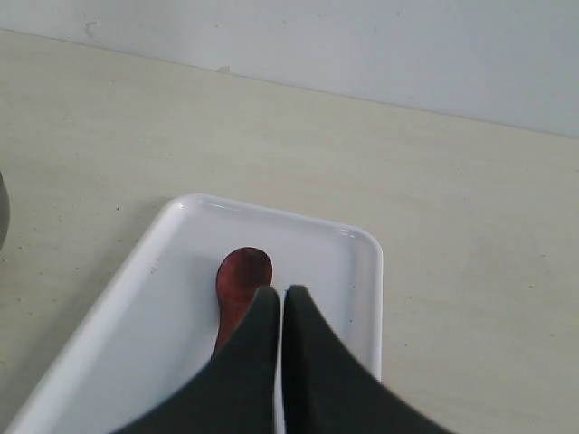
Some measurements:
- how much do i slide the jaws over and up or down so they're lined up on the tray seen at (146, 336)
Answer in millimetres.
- 96mm to the left, then 128mm down
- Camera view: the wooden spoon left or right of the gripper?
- left
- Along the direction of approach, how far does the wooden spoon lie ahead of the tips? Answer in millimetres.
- 204mm
